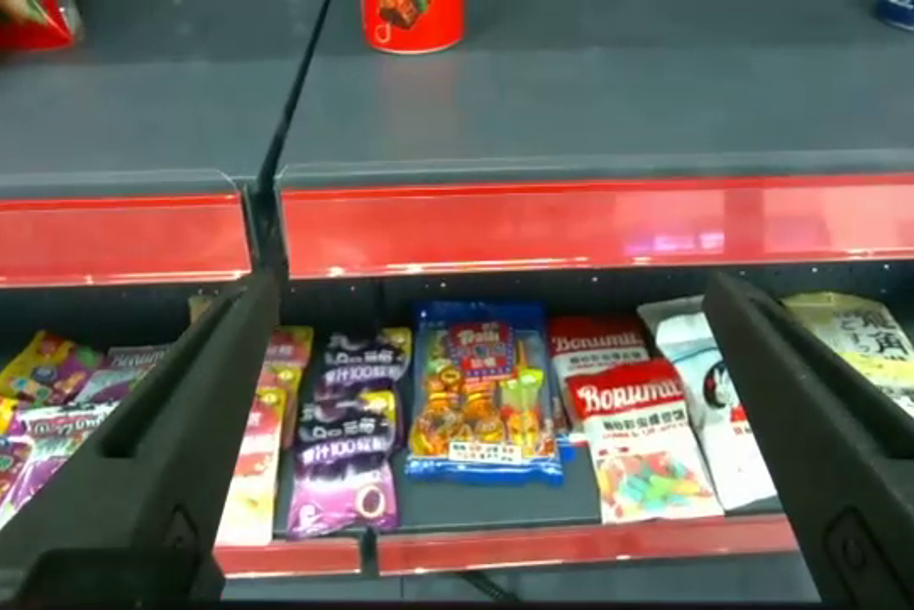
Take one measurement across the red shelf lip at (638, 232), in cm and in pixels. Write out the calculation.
True span ≈ 3.9 cm
Opposite edges: (637, 181), (639, 265)
Span in the image = √((639 - 637)² + (265 - 181)²) = 84 px
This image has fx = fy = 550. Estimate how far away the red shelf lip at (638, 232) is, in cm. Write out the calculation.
Depth = focal length · true span / span in the image = 550 · 3.9 / 84 = 25.5 cm
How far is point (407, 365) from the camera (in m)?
0.663
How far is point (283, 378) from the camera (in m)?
0.640
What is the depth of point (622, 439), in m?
0.580
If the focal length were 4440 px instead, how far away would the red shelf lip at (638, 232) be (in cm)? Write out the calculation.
Depth = focal length · true span / span in the image = 4440 · 3.9 / 84 = 206.1 cm
